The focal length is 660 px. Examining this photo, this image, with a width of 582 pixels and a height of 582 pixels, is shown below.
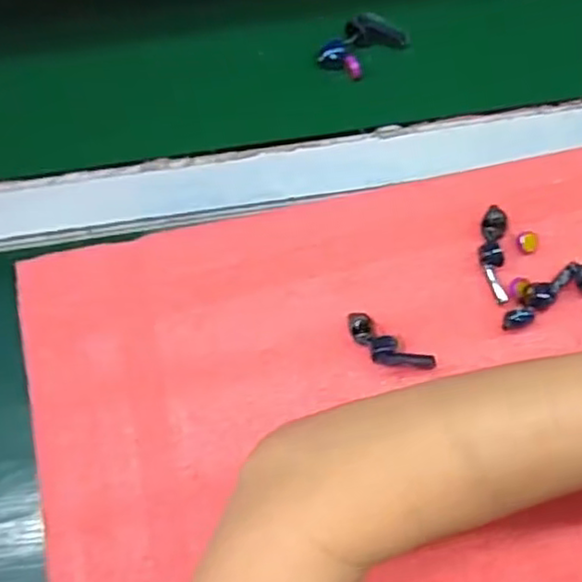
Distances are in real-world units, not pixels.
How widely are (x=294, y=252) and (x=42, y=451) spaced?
0.553 feet

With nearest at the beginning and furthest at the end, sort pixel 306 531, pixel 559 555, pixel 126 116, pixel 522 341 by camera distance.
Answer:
1. pixel 306 531
2. pixel 559 555
3. pixel 522 341
4. pixel 126 116

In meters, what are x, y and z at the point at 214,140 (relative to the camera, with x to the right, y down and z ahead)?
(-0.087, -0.186, 0.949)

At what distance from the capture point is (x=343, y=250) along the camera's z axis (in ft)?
1.229

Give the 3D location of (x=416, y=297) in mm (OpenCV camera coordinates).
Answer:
(68, 4, 357)

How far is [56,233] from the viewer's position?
429 millimetres

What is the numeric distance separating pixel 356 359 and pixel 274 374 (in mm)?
44

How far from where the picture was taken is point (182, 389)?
1.216 ft

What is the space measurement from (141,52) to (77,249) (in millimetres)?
546

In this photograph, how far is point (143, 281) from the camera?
0.395 metres

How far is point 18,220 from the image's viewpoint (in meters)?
0.438

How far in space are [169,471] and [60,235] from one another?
154 millimetres

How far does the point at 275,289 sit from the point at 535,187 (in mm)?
155

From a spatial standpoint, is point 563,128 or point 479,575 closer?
point 479,575

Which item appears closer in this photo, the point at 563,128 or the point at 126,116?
the point at 563,128

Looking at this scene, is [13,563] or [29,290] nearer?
[13,563]

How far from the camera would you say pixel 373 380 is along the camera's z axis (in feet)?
1.142

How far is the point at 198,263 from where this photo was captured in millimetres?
393

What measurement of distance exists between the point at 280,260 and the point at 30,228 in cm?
15.0

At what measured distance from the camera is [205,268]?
0.390 metres

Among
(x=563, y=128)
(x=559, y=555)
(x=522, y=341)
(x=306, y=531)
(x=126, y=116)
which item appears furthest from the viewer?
(x=126, y=116)

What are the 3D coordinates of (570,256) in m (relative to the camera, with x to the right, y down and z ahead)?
(0.151, -0.020, 0.345)

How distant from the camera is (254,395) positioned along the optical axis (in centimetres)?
36.3
